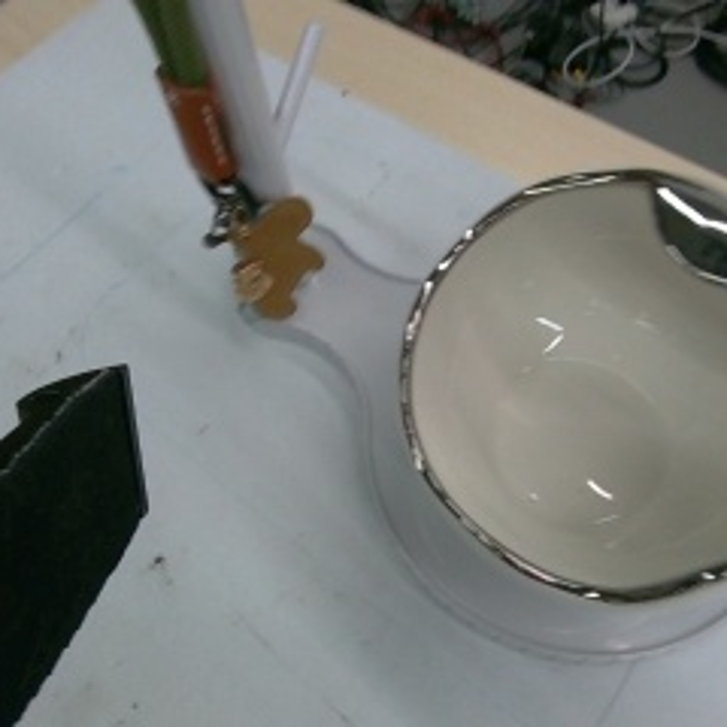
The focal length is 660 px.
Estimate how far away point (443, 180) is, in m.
0.344
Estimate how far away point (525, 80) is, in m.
1.247
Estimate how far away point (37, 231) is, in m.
0.349
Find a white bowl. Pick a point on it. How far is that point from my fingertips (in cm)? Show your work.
Where the fingertips would meet: pixel (433, 401), depth ≈ 11.2 cm
White bowl: pixel (619, 310), depth ≈ 23.8 cm
Forward = object depth − fingertip depth = 23.8 − 11.2 = 12.6 cm
Right of the fingertips ≈ 7.7 cm
Down from the fingertips ≈ -2.5 cm
Straight-line distance = √(forward² + right² + down²) = √(12.6² + 7.7² + (-2.5)²) = 15.0 cm
